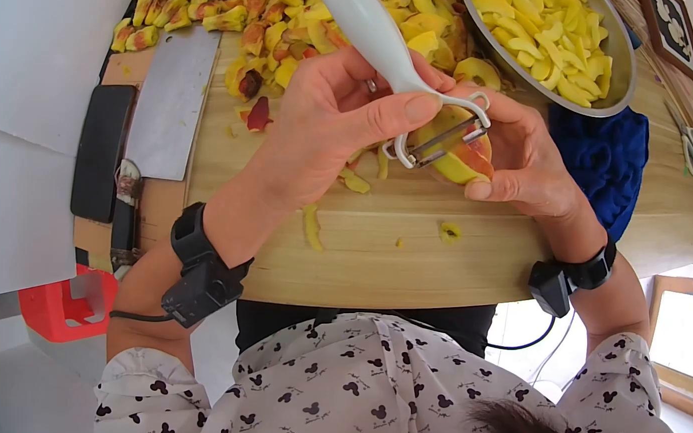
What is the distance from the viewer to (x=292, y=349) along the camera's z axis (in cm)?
34.3

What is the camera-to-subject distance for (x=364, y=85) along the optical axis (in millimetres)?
194

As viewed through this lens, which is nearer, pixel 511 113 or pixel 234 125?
pixel 511 113

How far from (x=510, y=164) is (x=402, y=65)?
0.14 metres

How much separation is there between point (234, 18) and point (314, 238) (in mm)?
246

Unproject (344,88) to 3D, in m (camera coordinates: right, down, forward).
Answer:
(-0.002, -0.078, 0.177)

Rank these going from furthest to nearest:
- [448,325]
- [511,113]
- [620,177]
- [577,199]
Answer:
1. [448,325]
2. [620,177]
3. [577,199]
4. [511,113]

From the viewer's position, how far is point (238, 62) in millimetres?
284

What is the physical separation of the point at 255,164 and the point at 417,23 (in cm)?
19.3

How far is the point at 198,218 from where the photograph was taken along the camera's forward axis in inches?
8.02

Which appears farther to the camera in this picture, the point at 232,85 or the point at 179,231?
the point at 232,85

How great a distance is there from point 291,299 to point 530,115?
258 millimetres

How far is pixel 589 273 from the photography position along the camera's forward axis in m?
0.22

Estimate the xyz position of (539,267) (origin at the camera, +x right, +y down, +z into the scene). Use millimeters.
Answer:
(186, 54, 255)

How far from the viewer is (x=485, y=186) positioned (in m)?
0.18

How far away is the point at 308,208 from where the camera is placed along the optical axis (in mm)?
283

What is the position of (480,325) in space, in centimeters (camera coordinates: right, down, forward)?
(23.6, 20.1, 49.2)

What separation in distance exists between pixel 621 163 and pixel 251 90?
40.5 centimetres

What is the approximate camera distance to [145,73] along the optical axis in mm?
283

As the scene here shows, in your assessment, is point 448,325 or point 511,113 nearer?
point 511,113

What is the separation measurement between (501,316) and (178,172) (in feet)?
3.85

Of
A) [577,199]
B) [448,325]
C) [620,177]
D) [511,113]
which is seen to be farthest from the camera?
[448,325]

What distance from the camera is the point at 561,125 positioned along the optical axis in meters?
0.26
